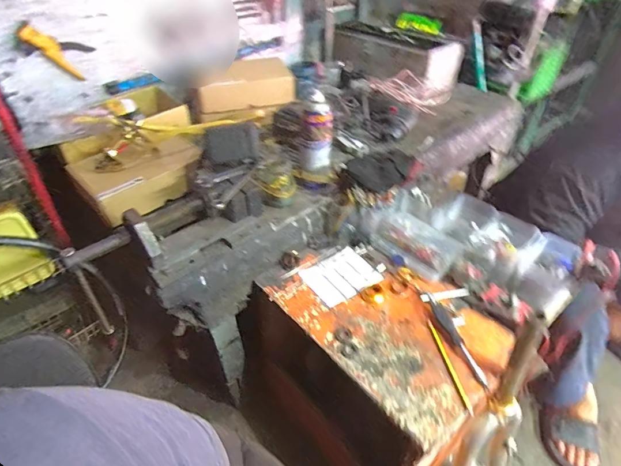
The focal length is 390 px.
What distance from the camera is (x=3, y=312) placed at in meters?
1.093

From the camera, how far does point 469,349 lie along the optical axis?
686mm

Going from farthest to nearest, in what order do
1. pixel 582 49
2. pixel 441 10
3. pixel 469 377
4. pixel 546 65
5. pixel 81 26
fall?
pixel 582 49, pixel 546 65, pixel 441 10, pixel 81 26, pixel 469 377

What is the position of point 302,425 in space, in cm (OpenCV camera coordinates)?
(-2.2, 49.3, 99.2)

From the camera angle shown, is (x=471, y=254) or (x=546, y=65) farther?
(x=546, y=65)

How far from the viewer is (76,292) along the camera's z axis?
1187mm

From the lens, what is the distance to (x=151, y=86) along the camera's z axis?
1126 mm

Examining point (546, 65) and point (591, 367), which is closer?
point (591, 367)

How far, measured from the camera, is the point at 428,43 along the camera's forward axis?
144.5 cm

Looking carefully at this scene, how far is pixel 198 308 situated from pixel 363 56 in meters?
1.231

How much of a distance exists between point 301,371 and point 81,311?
77.3 cm

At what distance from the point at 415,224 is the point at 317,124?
312mm

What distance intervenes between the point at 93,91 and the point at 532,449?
1.503m

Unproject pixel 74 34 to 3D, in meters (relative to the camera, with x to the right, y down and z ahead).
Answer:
(-0.628, -0.527, 0.996)

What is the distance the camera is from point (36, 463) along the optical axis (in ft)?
0.538

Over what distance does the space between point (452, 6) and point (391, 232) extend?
1004 mm

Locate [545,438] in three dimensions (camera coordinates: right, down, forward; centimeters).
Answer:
(60.0, 52.8, 102.9)

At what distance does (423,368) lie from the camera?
658 millimetres

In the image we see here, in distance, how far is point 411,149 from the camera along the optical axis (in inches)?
43.06

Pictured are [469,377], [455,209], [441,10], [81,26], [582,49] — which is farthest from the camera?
[582,49]

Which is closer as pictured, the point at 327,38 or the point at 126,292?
the point at 126,292

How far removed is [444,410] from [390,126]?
2.490 feet

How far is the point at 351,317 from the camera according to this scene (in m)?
0.742
